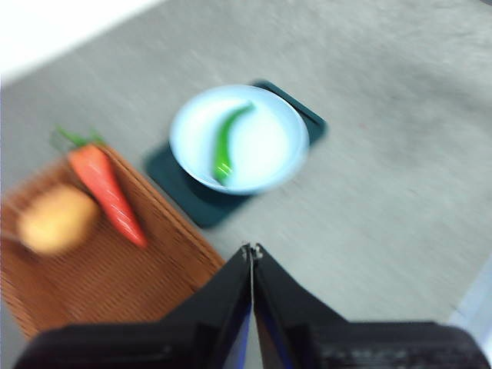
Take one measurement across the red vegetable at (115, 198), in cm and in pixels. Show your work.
Physical size: about 14.7 cm
Opposite edges: (80, 148), (146, 241)
Apparent size = sqrt((146 - 80)^2 + (241 - 148)^2) = 114 px
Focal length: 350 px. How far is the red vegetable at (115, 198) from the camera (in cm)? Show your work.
Depth = focal length * physical size / apparent size = 350 * 14.7 / 114 = 45.1 cm
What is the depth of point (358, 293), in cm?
42.8
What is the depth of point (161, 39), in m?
0.698
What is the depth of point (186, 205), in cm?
49.3
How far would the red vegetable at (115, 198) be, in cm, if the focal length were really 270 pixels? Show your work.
Depth = focal length * physical size / apparent size = 270 * 14.7 / 114 = 34.8 cm
